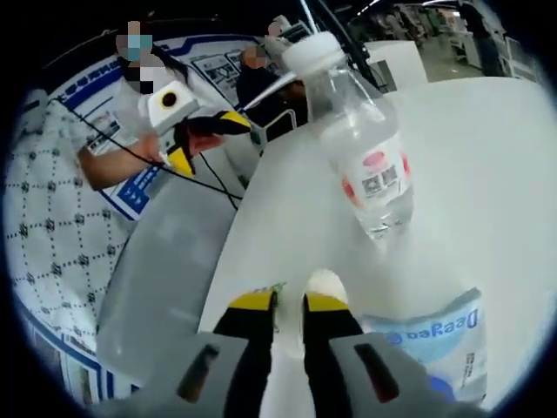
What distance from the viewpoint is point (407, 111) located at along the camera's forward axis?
25.8 cm

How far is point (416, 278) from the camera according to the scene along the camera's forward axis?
122 millimetres

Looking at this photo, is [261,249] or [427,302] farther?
[261,249]

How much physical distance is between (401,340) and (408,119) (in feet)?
1.090

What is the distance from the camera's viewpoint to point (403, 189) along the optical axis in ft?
0.364

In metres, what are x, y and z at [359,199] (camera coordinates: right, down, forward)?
(0.050, -0.008, 0.119)

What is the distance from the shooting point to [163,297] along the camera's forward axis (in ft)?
0.830

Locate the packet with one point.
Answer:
[435, 336]

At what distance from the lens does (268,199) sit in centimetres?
33.1

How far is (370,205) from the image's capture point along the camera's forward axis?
0.120m

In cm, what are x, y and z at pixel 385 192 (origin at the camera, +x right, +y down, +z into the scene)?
(6.5, -1.3, 10.8)

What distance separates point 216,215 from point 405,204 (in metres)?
0.334

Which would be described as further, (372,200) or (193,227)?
(193,227)

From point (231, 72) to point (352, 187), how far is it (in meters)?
3.287

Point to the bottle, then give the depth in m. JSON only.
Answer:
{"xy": [366, 157], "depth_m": 0.091}

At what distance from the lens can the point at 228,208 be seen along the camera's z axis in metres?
0.380

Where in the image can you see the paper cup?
[325,283]

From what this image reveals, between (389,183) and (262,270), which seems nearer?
(389,183)

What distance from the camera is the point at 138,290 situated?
0.758 feet

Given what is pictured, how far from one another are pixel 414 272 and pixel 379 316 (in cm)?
5.0
